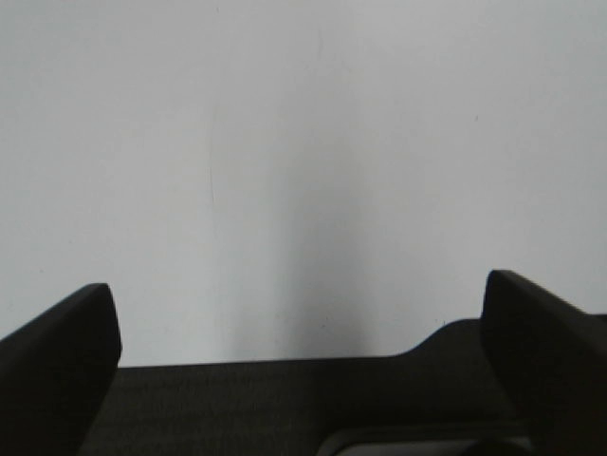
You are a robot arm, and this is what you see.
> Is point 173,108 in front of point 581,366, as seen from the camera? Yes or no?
No
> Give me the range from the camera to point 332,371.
13.4 in
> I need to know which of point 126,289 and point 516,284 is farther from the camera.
Point 126,289
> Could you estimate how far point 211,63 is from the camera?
15.7 in
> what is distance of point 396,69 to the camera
15.8 in
